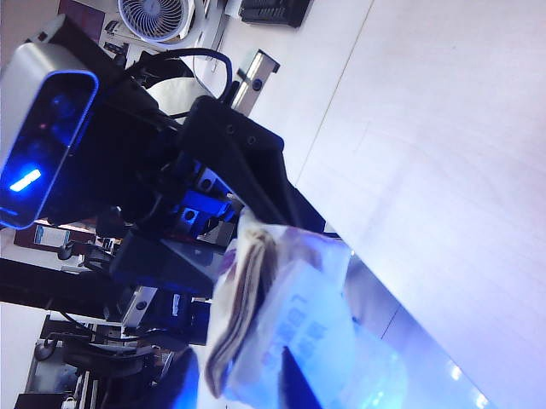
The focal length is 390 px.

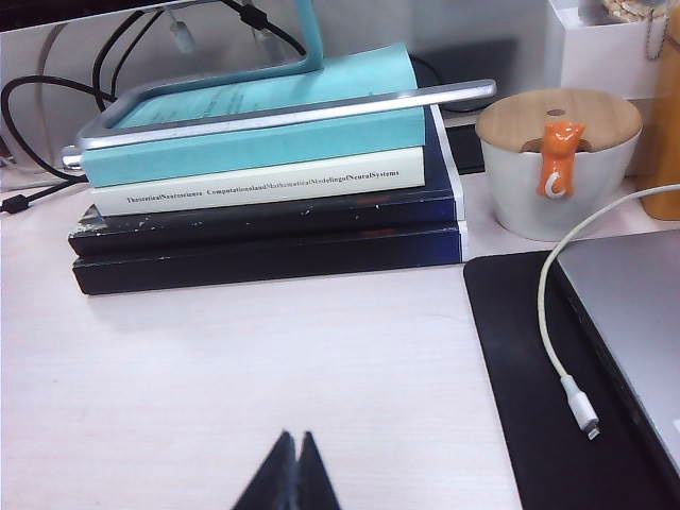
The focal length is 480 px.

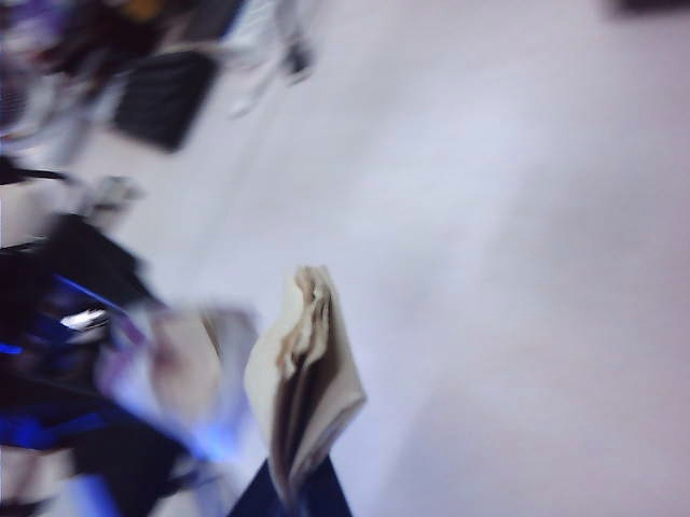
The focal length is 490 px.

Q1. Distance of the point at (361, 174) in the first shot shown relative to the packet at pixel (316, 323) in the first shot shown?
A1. 28.4 cm

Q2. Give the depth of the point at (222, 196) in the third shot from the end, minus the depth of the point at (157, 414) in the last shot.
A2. 5.4 cm

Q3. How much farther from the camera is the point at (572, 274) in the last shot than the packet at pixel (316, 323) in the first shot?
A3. 11.3 cm

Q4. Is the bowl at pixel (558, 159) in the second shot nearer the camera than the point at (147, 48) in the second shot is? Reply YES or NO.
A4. YES

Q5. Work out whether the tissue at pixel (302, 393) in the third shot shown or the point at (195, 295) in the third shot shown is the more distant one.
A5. The point at (195, 295) in the third shot shown

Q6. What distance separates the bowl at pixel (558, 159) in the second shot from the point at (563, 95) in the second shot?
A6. 9.5 cm

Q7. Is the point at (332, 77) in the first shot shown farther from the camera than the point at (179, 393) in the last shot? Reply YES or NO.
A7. YES

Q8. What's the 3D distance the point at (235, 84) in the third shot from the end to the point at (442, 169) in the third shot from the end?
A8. 17.1 cm

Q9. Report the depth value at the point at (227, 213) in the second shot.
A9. 36.1 cm

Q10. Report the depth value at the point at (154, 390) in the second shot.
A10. 29.2 cm

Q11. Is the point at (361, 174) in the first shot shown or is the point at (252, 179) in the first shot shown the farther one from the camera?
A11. The point at (361, 174) in the first shot shown

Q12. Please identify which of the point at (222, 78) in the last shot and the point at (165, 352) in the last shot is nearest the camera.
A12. The point at (165, 352) in the last shot

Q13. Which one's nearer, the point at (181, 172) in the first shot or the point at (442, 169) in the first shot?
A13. The point at (181, 172) in the first shot

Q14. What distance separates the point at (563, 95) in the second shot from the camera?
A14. 36.0 cm

